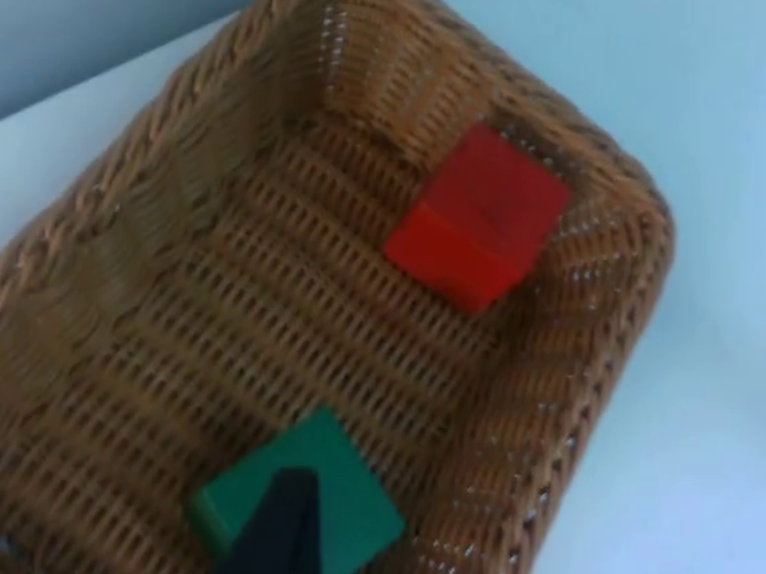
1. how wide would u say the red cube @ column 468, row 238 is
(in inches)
Roughly 2.0 in.
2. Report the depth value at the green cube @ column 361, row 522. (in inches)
It's roughly 10.3 in from the lens.
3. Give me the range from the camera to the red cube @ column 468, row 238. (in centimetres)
It's roughly 31.3 cm from the lens.
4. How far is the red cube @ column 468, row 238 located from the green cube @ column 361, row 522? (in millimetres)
115 mm or so.
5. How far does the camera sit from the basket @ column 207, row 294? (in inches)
It's 12.8 in away.
